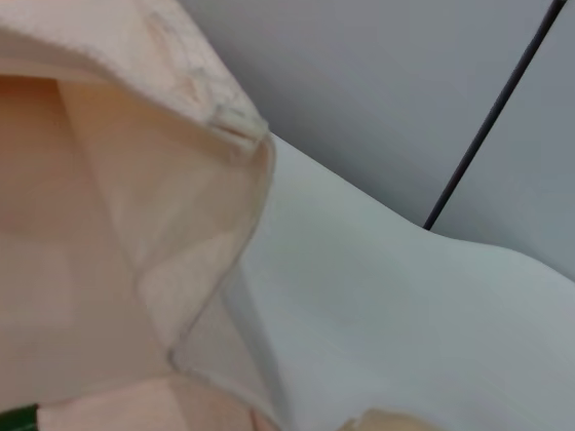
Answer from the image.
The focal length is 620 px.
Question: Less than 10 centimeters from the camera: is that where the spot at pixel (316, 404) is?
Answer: no

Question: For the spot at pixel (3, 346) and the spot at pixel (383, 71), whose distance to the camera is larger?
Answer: the spot at pixel (383, 71)

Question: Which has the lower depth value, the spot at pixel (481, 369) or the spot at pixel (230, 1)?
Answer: the spot at pixel (481, 369)

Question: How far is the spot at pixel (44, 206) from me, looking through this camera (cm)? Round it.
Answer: 26 centimeters

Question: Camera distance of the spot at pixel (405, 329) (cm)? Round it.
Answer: 25 centimeters

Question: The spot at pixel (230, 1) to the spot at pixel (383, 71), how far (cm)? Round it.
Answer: 9 centimeters

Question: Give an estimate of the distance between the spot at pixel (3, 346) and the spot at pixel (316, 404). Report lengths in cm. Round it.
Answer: 11 centimeters

